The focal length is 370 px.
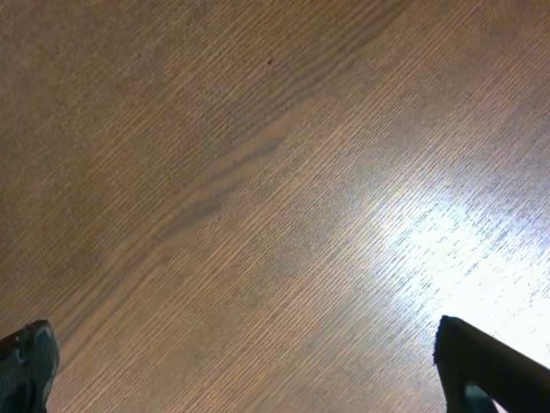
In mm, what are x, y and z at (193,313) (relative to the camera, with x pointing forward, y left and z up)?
(223, 50, -65)

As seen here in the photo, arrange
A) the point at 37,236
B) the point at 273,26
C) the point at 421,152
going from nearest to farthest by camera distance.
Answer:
the point at 37,236
the point at 273,26
the point at 421,152

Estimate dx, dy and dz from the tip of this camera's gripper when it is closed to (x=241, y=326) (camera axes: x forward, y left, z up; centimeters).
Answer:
(13.5, 1.1, -4.0)

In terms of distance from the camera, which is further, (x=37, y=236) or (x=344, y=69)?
(x=344, y=69)

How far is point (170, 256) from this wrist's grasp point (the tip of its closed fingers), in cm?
13.6

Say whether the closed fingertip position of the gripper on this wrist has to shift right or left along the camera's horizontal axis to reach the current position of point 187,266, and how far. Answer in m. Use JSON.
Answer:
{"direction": "left", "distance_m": 0.043}

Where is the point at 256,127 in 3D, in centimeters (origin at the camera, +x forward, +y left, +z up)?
(22.9, 1.2, 4.8)

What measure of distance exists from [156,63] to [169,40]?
0.02 metres

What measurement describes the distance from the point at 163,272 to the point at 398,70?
0.642ft

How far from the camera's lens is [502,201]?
26.5cm

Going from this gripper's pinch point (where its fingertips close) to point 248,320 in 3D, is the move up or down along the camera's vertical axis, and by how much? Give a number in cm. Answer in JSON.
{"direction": "down", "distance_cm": 3.6}

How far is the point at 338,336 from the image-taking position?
243mm

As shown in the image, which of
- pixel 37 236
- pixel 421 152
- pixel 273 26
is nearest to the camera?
pixel 37 236

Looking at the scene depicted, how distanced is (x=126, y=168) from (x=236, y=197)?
0.07 meters

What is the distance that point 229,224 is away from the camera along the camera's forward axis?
0.23 meters

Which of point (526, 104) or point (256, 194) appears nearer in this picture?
point (256, 194)

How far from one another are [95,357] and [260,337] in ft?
0.33

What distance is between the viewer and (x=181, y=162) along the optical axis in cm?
22.0

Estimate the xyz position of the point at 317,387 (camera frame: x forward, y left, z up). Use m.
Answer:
(0.240, -0.027, -0.115)

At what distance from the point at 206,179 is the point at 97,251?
7.8 cm

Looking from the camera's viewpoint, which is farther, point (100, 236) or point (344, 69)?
point (344, 69)

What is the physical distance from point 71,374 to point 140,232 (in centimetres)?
9.4

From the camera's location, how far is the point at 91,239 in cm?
20.9

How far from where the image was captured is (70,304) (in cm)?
20.7

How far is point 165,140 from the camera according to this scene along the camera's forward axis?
217 millimetres

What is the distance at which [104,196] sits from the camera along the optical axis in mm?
211

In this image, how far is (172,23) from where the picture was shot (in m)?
0.22
